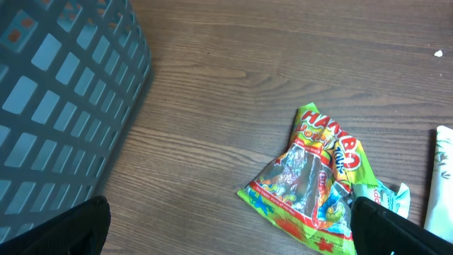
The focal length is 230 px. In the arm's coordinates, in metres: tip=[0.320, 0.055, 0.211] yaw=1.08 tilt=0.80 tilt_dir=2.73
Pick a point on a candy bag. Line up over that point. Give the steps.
Candy bag: at (298, 193)
Where the gripper would land: (239, 209)
Offset right in the image ≈ 0.070 m
Offset up in the image ≈ 0.018 m
Image right, in the arm's axes = (cos(yaw), sin(yaw)) = (cos(1.08), sin(1.08)) = (0.471, 0.882)
Image up, in the arm's axes = (-sin(yaw), cos(yaw)) = (-0.882, 0.471)
Move = offset right × image right + offset up × image up = 0.070 × (0.471, 0.882) + 0.018 × (-0.882, 0.471) = (0.017, 0.070) m
New position = tip + move = (0.320, 0.055) + (0.017, 0.070) = (0.337, 0.125) m
Distance to move = √(0.017² + 0.070²) = 0.072 m
Lined up before the move (within 0.02 m)? 0.072 ≥ 0.02, so no
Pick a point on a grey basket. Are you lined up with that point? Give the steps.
Grey basket: at (76, 53)
Where the gripper would land: (239, 209)
Offset right in the image ≈ -0.136 m
Offset up in the image ≈ 0.126 m
Image right, in the arm's axes = (cos(yaw), sin(yaw)) = (cos(1.08), sin(1.08)) = (0.471, 0.882)
Image up, in the arm's axes = (-sin(yaw), cos(yaw)) = (-0.882, 0.471)
Move = offset right × image right + offset up × image up = -0.136 × (0.471, 0.882) + 0.126 × (-0.882, 0.471) = (-0.175, -0.061) m
New position = tip + move = (0.320, 0.055) + (-0.175, -0.061) = (0.145, -0.006) m
Distance to move = √((-0.175)² + (-0.061)²) = 0.185 m
Lined up (within 0.02 m)? 0.185 ≥ 0.02, so no
